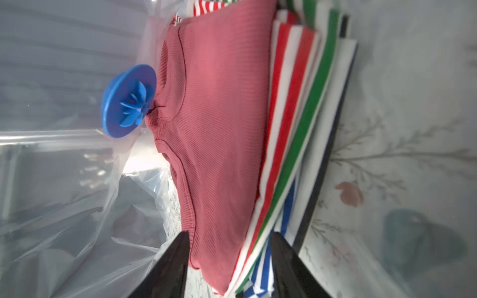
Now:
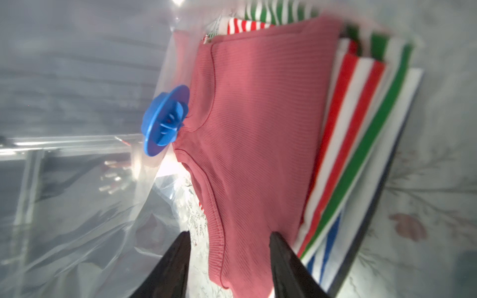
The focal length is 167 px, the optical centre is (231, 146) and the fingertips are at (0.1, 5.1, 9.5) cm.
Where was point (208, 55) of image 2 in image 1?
[176, 38]
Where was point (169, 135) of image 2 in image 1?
[133, 116]
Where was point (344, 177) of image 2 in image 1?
[292, 148]
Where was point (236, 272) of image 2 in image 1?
[203, 251]
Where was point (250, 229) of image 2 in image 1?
[217, 209]
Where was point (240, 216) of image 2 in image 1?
[209, 198]
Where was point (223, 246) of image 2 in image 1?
[194, 229]
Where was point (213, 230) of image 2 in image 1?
[185, 214]
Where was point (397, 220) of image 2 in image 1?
[341, 189]
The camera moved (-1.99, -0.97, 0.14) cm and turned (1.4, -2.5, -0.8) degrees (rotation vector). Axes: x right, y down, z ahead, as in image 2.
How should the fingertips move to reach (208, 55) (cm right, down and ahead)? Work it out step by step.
Match in image 1: (176, 38)
Lens distortion: small
Without the rotation = (176, 38) rotated by (-1.4, 2.5, 0.8) degrees = (186, 44)
Parallax in x = 186 - 208 = -22 px
Pixels from centre = 186 - 231 = -45 px
Depth = (focal length · move right - pixels from centre · move ahead) / parallax = (167 · (-1.99) - (-45) · 0.14) / (-22) = (-332.33 - (-6.3)) / (-22) = -326.03 / (-22) = 14.8 cm
Right of the camera ≈ -2.1 cm
Down from the camera ≈ -7.5 cm
Offset = (right, down, depth) - fingertips = (-2.1, -7.5, 14.8) - (0.1, 5.1, 9.5) = (-2.2, -12.6, 5.3) cm
Is that point where the fingertips would close? no
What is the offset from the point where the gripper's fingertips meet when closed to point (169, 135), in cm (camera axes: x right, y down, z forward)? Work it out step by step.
Match in image 1: (133, 116)
Lens distortion: small
Without the rotation = (133, 116) rotated by (-1.4, 2.5, 0.8) degrees = (143, 120)
Parallax in x = 143 - 169 = -26 px
Pixels from centre = 143 - 231 = -88 px
Depth = (focal length · move right - pixels from centre · move ahead) / parallax = (167 · (-1.99) - (-88) · 0.14) / (-26) = (-332.33 - (-12.32)) / (-26) = -320.01 / (-26) = 12.3 cm
Right of the camera = (x - centre x) · depth / focal length = (169 - 231) · 12.3 / 167 = -4.6 cm
Down from the camera = (y - centre y) · depth / focal length = (135 - 146) · 12.3 / 167 = -0.8 cm
Offset = (right, down, depth) - fingertips = (-4.6, -0.8, 12.3) - (0.1, 5.1, 9.5) = (-4.7, -5.9, 2.8) cm
Is that point where the fingertips would close? no
